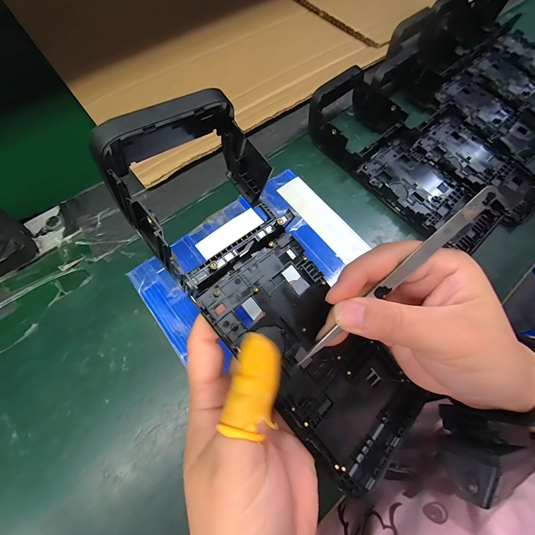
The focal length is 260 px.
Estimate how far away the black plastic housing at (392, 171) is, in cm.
25.9
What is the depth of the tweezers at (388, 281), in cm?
13.6
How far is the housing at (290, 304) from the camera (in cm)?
14.9
